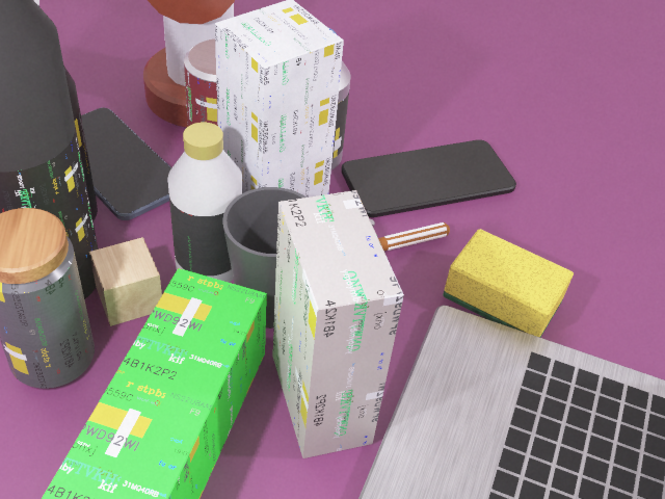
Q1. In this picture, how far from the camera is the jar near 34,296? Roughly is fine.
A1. 55 cm.

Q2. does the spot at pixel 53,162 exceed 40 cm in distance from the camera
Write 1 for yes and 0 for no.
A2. 1

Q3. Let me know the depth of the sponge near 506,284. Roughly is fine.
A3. 69 cm.

